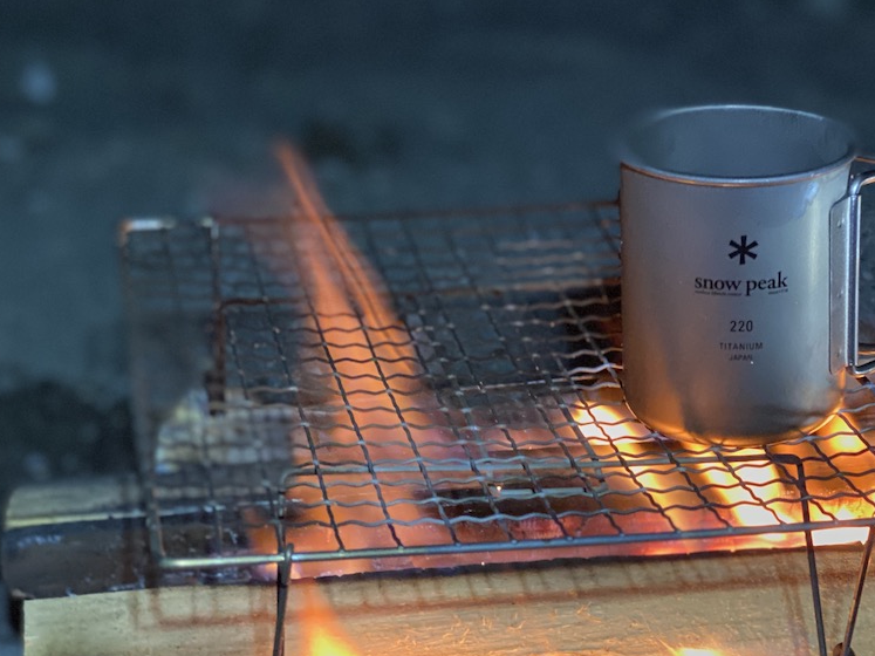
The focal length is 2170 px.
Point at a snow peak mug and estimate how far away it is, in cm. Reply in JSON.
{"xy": [756, 271], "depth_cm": 56.3}
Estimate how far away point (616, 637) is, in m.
0.62
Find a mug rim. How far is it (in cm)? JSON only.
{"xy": [725, 179], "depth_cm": 55.5}
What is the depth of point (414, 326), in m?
0.70
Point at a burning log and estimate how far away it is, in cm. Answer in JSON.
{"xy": [643, 623], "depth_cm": 62.5}
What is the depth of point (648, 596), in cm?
63.5
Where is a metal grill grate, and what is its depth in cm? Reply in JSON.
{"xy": [452, 408], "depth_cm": 63.2}
